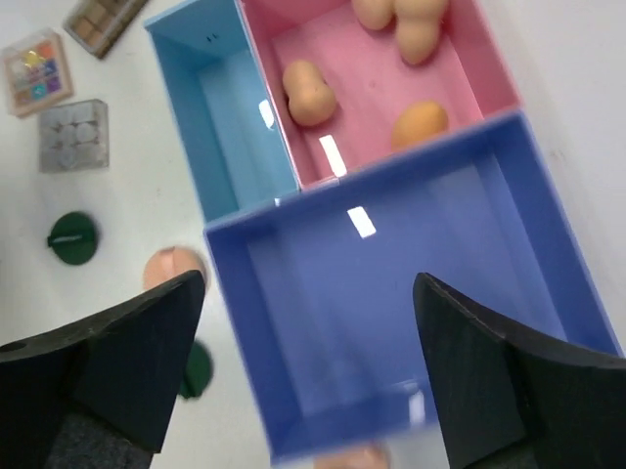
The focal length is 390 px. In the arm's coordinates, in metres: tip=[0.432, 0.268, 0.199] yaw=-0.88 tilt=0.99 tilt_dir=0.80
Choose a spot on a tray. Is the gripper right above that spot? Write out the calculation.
Tray: pixel (318, 269)
Where the gripper would land: (351, 277)
Error right in the picture: about -0.028 m
Error up in the picture: about 0.007 m
Picture right, in the arm's axes = (cos(yaw), sin(yaw)) = (cos(-0.88), sin(-0.88)) = (0.637, -0.771)
Picture up, in the arm's axes = (-sin(yaw), cos(yaw)) = (0.771, 0.637)
Move = error right * picture right + error up * picture up = -0.028 * (0.637, -0.771) + 0.007 * (0.771, 0.637) = (-0.012, 0.026) m
Target = tip + move = (0.432, 0.268) + (-0.012, 0.026) = (0.420, 0.294) m
Distance to move = sqrt((-0.012)^2 + 0.026^2) = 0.029 m
Lined up (within 0.02 m)? 0.029 >= 0.02, so no
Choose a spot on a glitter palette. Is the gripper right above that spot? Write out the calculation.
Glitter palette: pixel (35, 65)
Where the gripper would land: (351, 277)
Error right in the picture: about -0.324 m
Error up in the picture: about 0.215 m
Picture right, in the arm's axes = (cos(yaw), sin(yaw)) = (cos(-0.88), sin(-0.88)) = (0.637, -0.771)
Picture up, in the arm's axes = (-sin(yaw), cos(yaw)) = (0.771, 0.637)
Move = error right * picture right + error up * picture up = -0.324 * (0.637, -0.771) + 0.215 * (0.771, 0.637) = (-0.041, 0.387) m
Target = tip + move = (0.432, 0.268) + (-0.041, 0.387) = (0.391, 0.655) m
Distance to move = sqrt((-0.041)^2 + 0.387^2) = 0.389 m
Lined up (within 0.02 m)? 0.389 >= 0.02, so no
